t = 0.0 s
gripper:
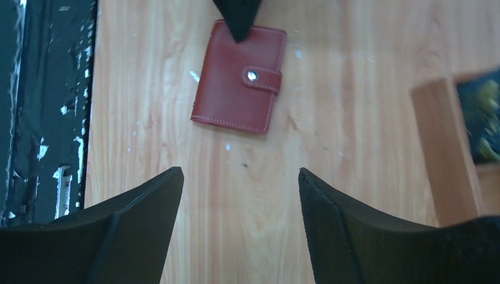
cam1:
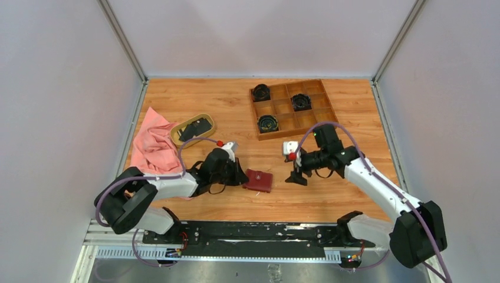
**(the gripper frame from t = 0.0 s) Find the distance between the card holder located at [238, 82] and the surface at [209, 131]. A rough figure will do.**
6 cm

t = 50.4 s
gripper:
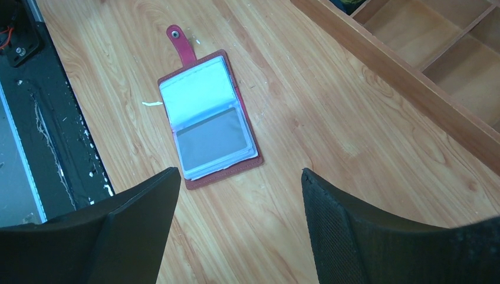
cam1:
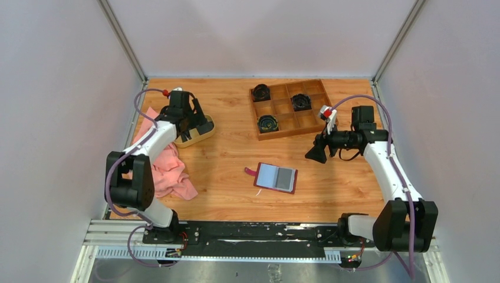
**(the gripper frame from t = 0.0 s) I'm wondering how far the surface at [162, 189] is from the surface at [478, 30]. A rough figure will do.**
39 cm

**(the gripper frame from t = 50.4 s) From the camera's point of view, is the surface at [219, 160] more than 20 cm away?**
Yes

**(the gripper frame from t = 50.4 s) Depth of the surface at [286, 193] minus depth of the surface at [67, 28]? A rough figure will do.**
-13 cm

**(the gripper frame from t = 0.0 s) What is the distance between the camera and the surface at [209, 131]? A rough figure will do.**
26 cm

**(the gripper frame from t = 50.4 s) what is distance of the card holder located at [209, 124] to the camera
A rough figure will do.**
31 cm

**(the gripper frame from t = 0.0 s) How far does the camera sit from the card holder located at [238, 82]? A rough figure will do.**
24 cm

